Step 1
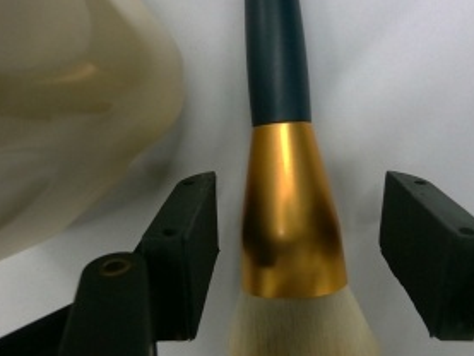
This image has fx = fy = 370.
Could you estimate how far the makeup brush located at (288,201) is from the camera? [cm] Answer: 9.7 centimeters
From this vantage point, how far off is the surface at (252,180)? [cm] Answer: 9.0 centimeters
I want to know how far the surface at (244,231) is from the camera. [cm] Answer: 9.2 centimeters
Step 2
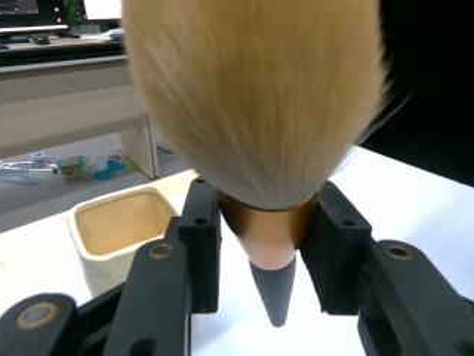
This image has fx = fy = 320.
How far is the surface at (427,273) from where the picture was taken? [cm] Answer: 6.4 centimeters
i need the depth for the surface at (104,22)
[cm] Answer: 182.2 centimeters
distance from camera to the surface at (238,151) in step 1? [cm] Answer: 11.9 centimeters
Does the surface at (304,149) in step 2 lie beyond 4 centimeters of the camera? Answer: yes
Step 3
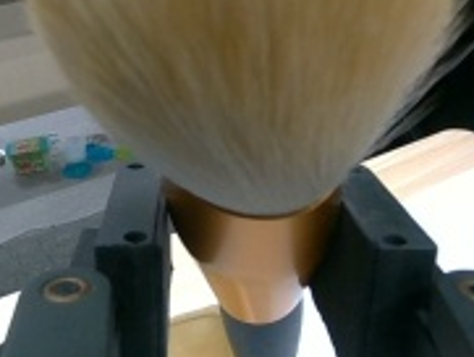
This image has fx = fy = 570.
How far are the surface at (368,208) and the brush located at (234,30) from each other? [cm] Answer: 4.1 centimeters
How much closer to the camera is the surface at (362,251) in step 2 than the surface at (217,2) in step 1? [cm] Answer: 3.8 centimeters
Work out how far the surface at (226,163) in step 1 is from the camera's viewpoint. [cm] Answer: 12.0 centimeters
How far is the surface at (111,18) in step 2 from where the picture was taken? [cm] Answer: 179.2 centimeters
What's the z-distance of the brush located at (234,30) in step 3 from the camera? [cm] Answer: 5.8 centimeters
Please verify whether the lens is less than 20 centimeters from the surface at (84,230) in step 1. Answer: yes
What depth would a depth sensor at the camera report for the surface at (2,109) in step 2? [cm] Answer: 134.2 centimeters
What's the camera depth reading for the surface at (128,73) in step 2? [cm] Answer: 161.4 centimeters
